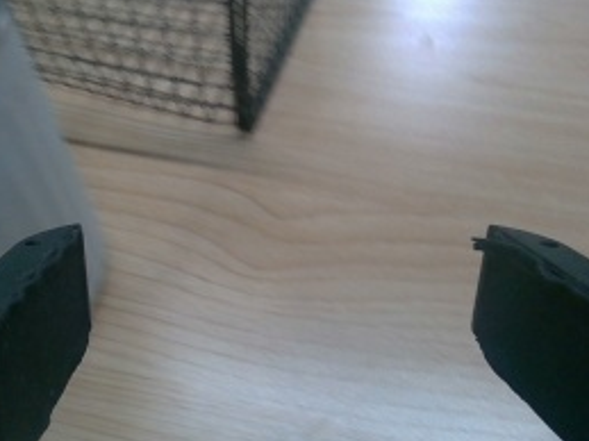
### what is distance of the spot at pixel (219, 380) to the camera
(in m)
The camera is 0.157 m from the spot at pixel (219, 380).

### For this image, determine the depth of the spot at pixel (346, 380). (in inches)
That's 6.3 in.

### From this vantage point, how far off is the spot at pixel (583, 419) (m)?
Maybe 0.075 m.

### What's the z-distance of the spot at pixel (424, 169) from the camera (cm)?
Close to 21.9 cm.

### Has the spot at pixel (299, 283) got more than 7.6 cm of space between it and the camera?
yes

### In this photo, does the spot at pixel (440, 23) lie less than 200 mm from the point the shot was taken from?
no

